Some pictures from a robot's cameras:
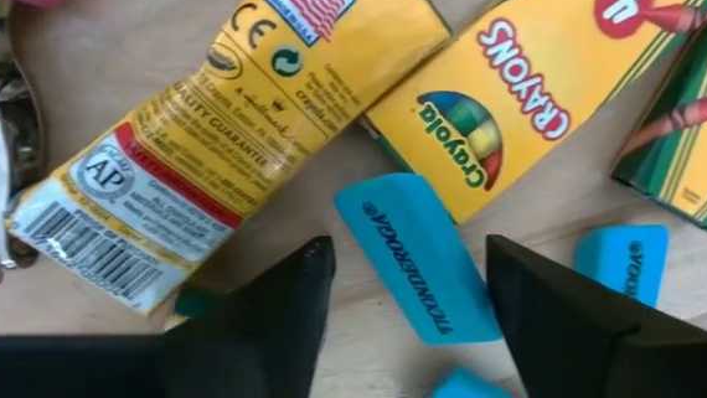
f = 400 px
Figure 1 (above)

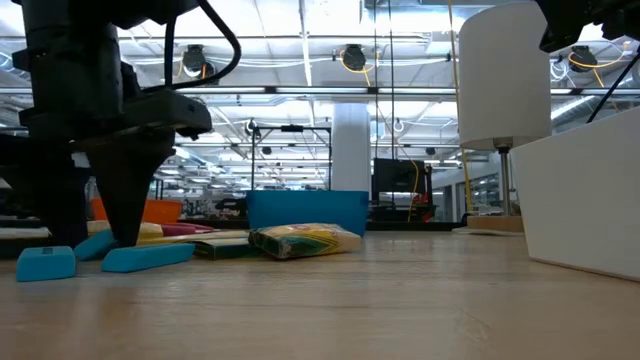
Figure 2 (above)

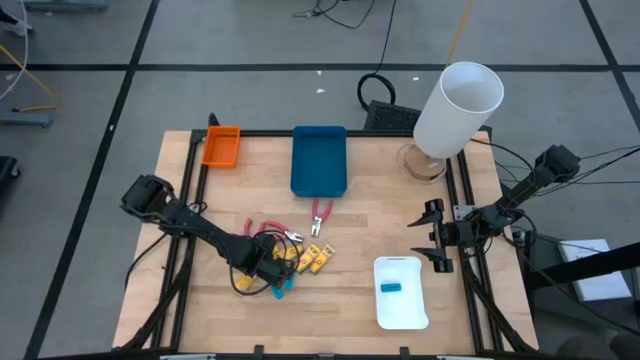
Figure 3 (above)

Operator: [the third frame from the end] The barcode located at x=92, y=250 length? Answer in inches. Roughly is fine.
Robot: 1
